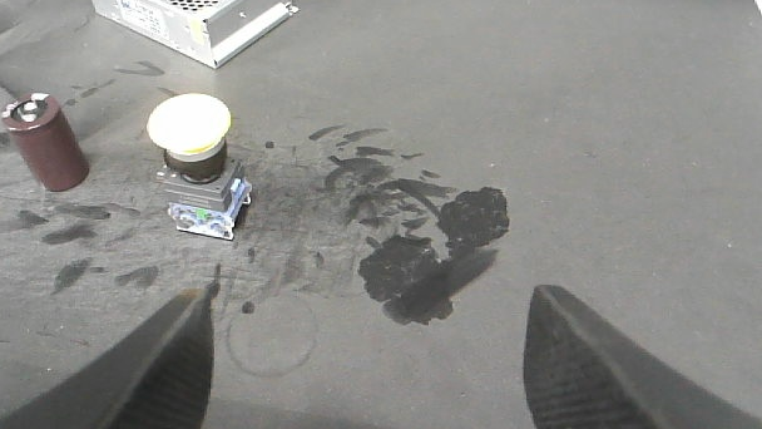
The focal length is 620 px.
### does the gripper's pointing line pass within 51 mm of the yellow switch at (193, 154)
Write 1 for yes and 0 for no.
0

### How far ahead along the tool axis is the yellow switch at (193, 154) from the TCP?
180 mm.

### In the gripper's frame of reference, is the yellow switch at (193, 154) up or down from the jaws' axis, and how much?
Down 26 mm.

